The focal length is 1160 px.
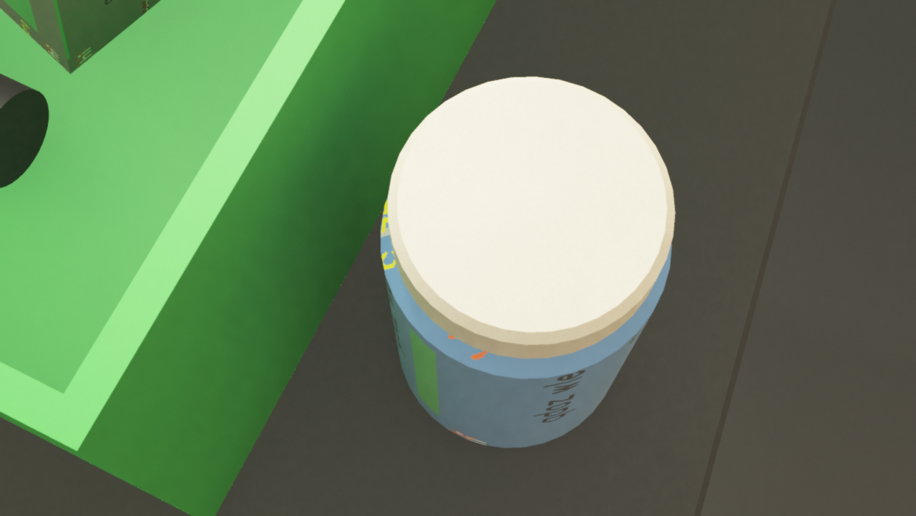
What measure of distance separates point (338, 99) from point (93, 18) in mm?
79

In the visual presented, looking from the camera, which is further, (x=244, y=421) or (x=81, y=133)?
(x=81, y=133)

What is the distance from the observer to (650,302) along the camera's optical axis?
0.812 feet

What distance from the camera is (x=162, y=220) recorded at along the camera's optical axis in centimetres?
34.7

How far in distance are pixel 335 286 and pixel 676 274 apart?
101 mm

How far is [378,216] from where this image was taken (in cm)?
35.0

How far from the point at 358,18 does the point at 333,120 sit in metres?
0.026

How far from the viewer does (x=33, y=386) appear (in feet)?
0.694

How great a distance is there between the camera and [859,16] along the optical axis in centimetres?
117.4

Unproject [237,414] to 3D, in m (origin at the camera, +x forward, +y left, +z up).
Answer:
(0.298, 0.056, -0.040)

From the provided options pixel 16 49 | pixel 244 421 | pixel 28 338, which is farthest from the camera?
pixel 16 49

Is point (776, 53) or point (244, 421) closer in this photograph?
point (244, 421)

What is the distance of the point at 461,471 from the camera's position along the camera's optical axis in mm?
326

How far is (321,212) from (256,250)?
38 mm

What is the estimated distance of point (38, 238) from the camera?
0.345 m

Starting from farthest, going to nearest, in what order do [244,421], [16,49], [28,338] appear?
[16,49] > [28,338] > [244,421]

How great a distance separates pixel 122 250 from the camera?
344 mm

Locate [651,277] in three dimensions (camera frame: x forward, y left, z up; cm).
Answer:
(23.1, -3.8, -0.4)

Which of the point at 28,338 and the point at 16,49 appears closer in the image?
the point at 28,338

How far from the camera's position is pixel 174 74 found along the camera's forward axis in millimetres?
363

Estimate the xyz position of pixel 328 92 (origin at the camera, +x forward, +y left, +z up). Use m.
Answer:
(0.254, 0.028, 0.036)

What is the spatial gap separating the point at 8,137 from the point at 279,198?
11.1 cm

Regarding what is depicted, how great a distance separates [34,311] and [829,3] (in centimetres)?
26.4
